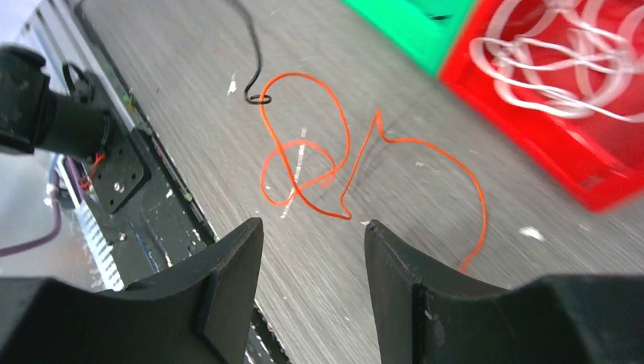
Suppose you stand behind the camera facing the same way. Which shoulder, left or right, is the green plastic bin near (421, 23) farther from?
Left.

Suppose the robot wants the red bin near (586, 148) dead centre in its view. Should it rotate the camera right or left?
Right.

